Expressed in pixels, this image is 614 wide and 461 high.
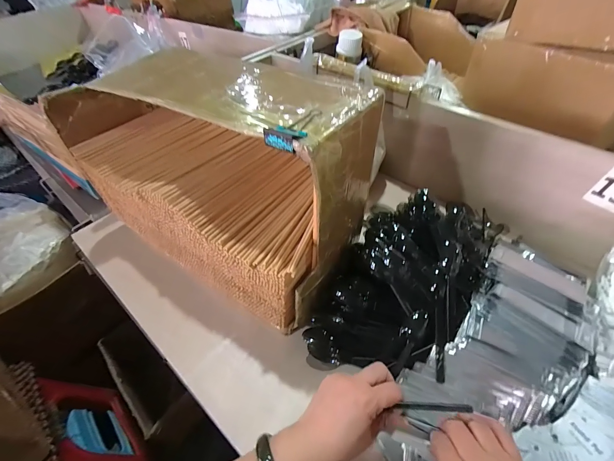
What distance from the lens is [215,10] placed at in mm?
1321

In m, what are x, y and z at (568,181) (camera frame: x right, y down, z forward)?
(0.456, -0.085, 0.511)

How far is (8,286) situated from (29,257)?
86 millimetres

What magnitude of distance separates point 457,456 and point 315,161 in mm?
324

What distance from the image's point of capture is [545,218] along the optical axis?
0.56m

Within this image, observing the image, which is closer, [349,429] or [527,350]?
[349,429]

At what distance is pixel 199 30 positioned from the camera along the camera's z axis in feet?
3.47

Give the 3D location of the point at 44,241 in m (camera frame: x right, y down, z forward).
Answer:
(-0.662, 0.027, 0.738)

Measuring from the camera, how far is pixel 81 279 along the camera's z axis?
745 mm

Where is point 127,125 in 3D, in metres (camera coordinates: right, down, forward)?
(-0.361, -0.212, 0.591)

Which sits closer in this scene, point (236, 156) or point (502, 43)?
point (236, 156)

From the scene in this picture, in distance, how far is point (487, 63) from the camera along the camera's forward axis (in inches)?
26.08

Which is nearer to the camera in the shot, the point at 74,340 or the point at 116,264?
the point at 116,264

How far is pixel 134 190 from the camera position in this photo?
467 millimetres

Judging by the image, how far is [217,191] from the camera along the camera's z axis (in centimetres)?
47.3

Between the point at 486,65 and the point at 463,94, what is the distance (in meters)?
0.09

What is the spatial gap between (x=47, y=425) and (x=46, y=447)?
6.2 centimetres

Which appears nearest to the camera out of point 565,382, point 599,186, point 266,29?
point 565,382

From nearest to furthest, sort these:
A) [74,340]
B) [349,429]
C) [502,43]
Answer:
[349,429]
[502,43]
[74,340]

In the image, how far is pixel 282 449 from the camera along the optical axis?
0.996ft

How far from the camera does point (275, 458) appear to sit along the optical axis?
0.984 feet

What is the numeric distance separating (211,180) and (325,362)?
340 mm

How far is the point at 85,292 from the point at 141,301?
347mm
